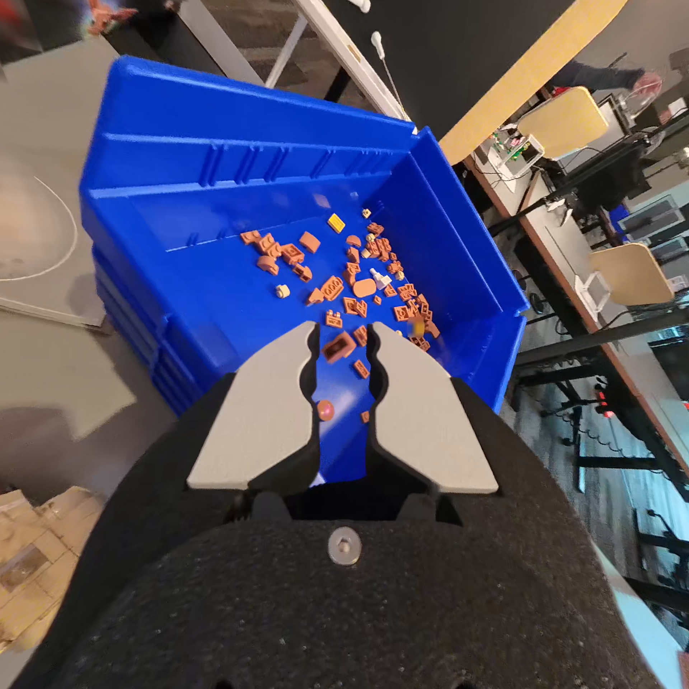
Estimate how far from the lens the spot at x=451, y=516 is. (in inches) 2.4 inches.
What's the distance from my viewpoint to the spot at x=145, y=35 (inches)? 14.3 inches.
The spot at x=591, y=295 is how far from the spot at x=451, y=516 (inches)? 76.3 inches.
How far is the spot at x=251, y=116 to the spot at x=279, y=306 (inches)? 4.7 inches.
